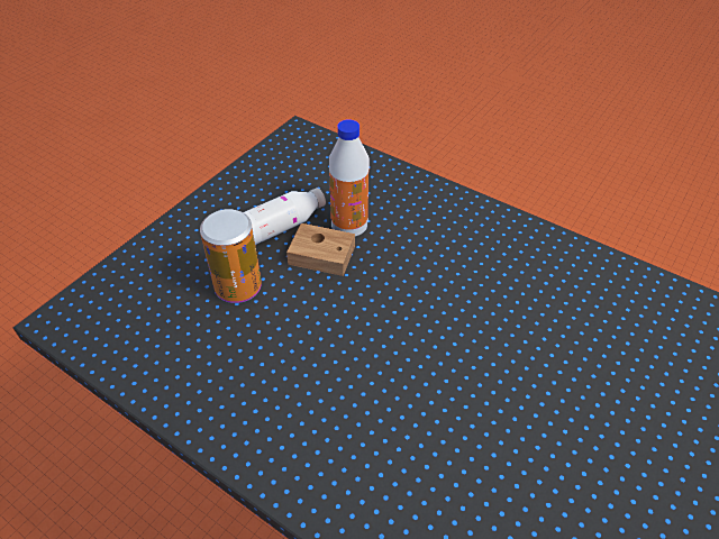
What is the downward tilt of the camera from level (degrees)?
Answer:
Around 47°.
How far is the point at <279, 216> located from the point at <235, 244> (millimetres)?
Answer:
Around 155mm.
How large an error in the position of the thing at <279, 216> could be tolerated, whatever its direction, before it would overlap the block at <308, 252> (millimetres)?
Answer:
Around 9mm.
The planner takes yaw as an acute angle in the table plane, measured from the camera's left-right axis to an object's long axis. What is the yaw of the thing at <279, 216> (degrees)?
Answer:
Around 35°.
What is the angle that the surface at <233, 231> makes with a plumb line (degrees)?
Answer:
Around 89°.
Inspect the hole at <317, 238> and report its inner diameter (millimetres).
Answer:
Around 20mm.
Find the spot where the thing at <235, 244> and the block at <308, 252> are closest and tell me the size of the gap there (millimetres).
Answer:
Around 48mm.
